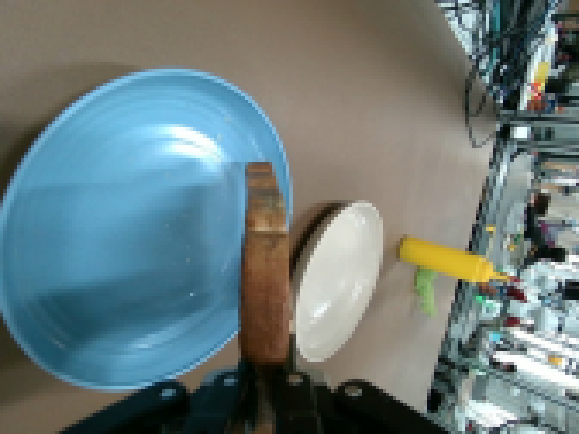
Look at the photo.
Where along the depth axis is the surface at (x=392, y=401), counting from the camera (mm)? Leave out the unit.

105

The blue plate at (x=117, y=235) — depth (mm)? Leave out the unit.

207

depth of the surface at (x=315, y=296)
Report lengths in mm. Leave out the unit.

424

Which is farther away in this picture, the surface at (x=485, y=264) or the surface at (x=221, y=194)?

surface at (x=485, y=264)

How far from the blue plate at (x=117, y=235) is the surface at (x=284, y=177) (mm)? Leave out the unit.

136

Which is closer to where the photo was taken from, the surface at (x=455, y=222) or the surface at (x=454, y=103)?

surface at (x=454, y=103)

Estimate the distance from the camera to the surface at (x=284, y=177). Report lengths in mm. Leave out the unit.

291

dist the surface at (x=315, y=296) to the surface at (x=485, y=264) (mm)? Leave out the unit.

338

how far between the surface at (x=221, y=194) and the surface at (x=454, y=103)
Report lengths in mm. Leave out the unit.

645

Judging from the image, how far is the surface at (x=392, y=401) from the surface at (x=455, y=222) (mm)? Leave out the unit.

1018

